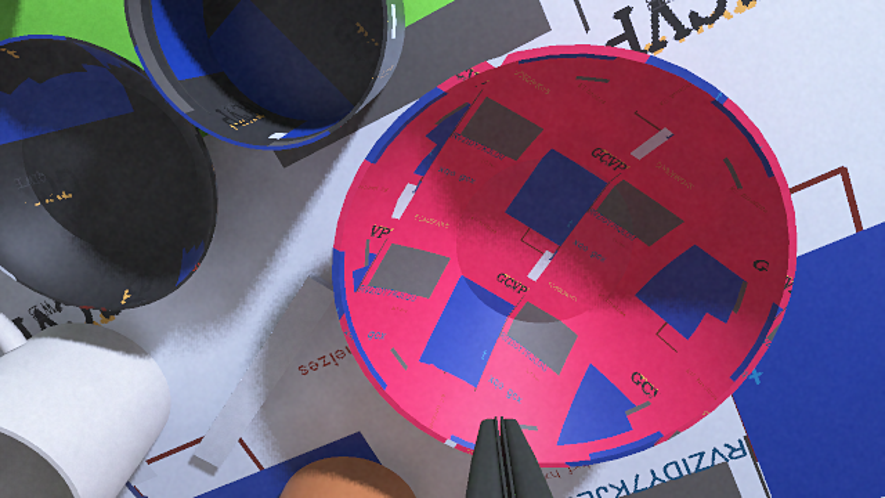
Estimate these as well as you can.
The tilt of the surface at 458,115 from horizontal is 47°.
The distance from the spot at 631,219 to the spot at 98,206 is 23 centimeters.
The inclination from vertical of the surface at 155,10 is 0°.
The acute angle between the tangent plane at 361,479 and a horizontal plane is 86°.
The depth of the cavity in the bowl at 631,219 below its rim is 4 centimeters.
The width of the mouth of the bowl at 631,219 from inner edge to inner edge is 16 centimeters.
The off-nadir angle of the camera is 21°.
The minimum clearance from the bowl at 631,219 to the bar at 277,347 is 4 centimeters.
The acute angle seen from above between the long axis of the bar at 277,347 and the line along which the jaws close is 55°.
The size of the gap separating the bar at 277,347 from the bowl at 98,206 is 4 centimeters.
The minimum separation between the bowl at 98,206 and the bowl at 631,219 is 5 centimeters.
